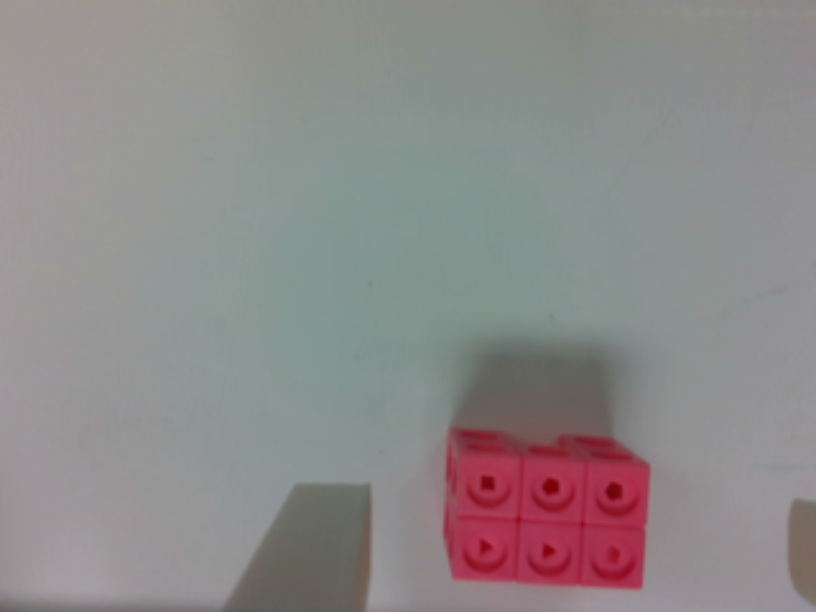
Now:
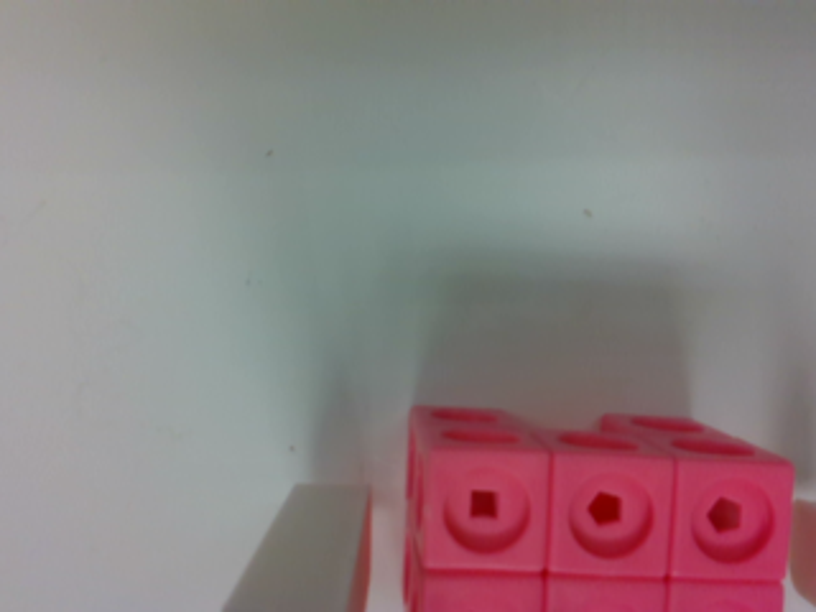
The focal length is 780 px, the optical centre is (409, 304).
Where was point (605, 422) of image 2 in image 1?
[561, 439]
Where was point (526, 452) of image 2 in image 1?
[509, 456]
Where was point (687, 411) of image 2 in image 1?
[610, 433]
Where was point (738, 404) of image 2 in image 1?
[640, 429]
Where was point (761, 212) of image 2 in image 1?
[654, 318]
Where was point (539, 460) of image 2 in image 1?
[515, 460]
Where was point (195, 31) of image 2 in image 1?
[329, 216]
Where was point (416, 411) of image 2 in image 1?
[452, 432]
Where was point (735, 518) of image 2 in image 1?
[620, 493]
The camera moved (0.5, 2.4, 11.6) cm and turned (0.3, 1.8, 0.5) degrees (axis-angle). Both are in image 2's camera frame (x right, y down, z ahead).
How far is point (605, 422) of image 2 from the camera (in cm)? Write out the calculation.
In image 1: (561, 439)
Lens distortion: small
With the camera's turn undone = (561, 439) rotated by (-0.3, -1.8, -0.5) degrees = (537, 441)
Parallax in x = 537 - 605 = -68 px
Pixels from centre = 537 - 409 = 128 px
Depth = (focal length * move right - pixels from centre * move ahead) / parallax = (780 * 0.5 - 128 * 11.6) / (-68) = (390 - 1484.8) / (-68) = -1094.8 / (-68) = 16.1 cm
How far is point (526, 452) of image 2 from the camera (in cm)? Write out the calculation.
In image 1: (509, 456)
Lens distortion: small
With the camera's turn undone = (509, 456) rotated by (-0.3, -1.8, -0.5) degrees = (486, 459)
Parallax in x = 486 - 526 = -40 px
Pixels from centre = 486 - 409 = 77 px
Depth = (focal length * move right - pixels from centre * move ahead) / parallax = (780 * 0.5 - 77 * 11.6) / (-40) = (390 - 893.2) / (-40) = -503.2 / (-40) = 12.6 cm
